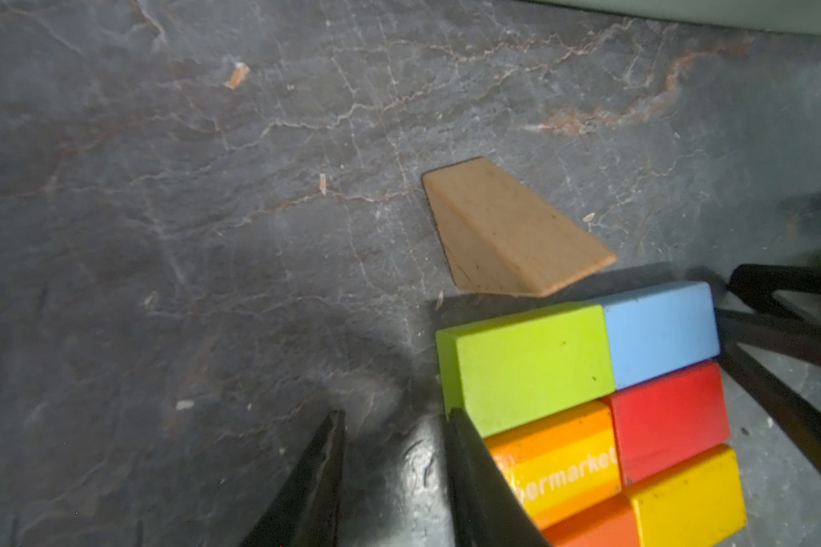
Q1. How far must the arm move sideways so the gripper is aligned with the orange block located at (604,524)?
[A] 72 millimetres to the right
[B] 72 millimetres to the left
A1. A

Q2. Relative to the fingertips, is the red block located at (671,421) or the Supermarket block located at (557,460) nearer?
[A] the Supermarket block
[B] the red block
A2. A

Q3. Please tell me how far I should go up or down in the tool frame to center on the orange block located at (604,524).
[A] 37 millimetres down
[B] 37 millimetres up
A3. A

